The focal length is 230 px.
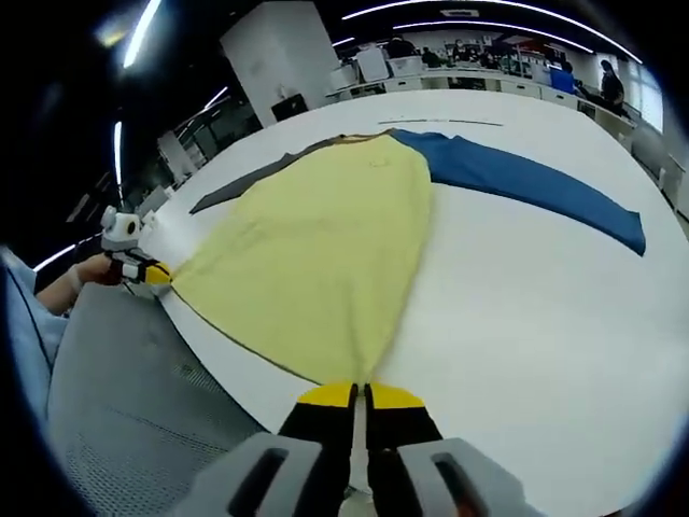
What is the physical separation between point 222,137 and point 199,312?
5.427 meters

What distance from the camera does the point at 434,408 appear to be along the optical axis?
0.354 ft

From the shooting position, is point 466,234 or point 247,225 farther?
point 247,225

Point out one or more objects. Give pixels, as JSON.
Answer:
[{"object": "grey sleeve", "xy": [253, 178]}]

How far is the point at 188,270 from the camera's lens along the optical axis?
29.2cm

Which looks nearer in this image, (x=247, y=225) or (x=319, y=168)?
(x=247, y=225)

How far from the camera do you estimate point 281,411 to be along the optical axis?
0.428ft

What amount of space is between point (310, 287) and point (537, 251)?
19.6 centimetres

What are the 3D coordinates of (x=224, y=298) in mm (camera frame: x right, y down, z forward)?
(-144, 26, 219)

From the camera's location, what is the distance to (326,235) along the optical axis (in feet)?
0.739

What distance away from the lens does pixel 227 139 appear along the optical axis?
376.2 cm

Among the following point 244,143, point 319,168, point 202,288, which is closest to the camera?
point 202,288

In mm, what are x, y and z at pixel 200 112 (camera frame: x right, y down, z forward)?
(-3466, -3635, 3198)

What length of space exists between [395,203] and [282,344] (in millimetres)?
171

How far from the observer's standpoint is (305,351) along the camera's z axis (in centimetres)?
15.4

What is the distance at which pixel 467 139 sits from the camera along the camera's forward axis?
0.953ft

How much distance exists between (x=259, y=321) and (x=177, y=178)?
5930 mm

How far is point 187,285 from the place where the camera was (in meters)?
0.266
